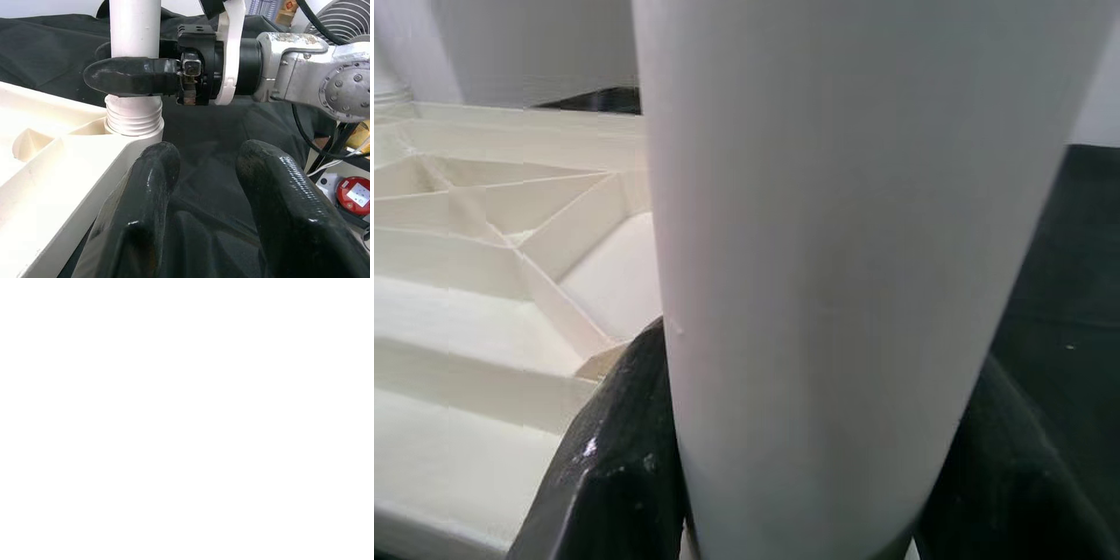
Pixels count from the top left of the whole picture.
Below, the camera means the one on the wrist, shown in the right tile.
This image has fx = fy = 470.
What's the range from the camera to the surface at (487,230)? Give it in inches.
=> 10.9 inches
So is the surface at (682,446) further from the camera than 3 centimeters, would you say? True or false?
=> true
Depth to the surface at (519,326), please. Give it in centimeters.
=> 21.0 centimeters
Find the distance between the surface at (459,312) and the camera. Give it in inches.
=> 8.7 inches
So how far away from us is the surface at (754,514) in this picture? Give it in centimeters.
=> 5.8 centimeters
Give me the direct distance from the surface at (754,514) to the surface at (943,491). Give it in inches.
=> 1.0 inches
